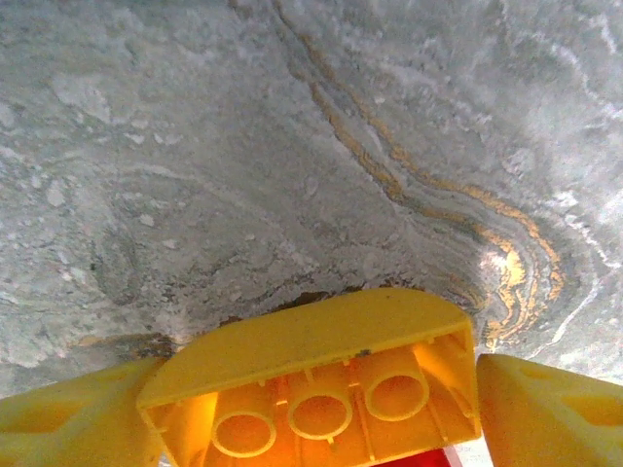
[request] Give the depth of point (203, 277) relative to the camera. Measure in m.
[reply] Approximately 0.09 m.
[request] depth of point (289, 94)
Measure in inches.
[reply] Around 3 in.
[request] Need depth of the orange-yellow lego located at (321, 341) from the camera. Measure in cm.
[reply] I'd estimate 7 cm.
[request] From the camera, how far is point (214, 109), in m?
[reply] I'd estimate 0.07 m.
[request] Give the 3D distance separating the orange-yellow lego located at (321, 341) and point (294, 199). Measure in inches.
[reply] Estimated: 1 in.
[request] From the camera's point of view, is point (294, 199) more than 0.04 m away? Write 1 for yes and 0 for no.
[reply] 1
